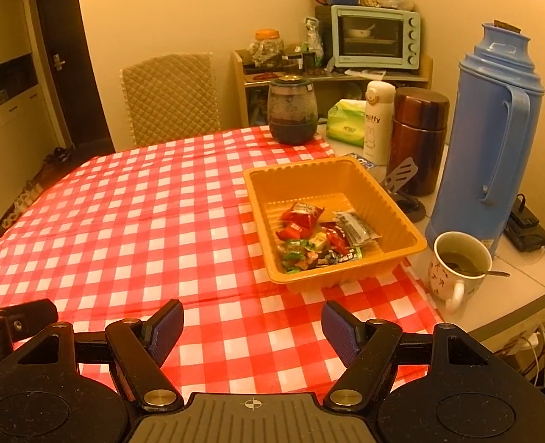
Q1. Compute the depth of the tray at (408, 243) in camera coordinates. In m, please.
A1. 0.411

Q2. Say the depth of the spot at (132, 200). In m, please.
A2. 0.628

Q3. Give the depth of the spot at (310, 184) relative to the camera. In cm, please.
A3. 58.4

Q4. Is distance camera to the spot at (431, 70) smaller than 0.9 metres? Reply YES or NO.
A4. NO

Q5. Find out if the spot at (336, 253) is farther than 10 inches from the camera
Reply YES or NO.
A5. YES

